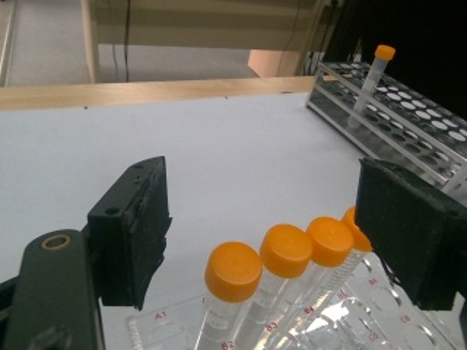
Query: What would you say the width of the orange cap near x=234, y=270 is (inches)?
Result: 0.8in
Query: What distance is the orange cap near x=234, y=270 from the camera at (inches)?
Result: 4.6in
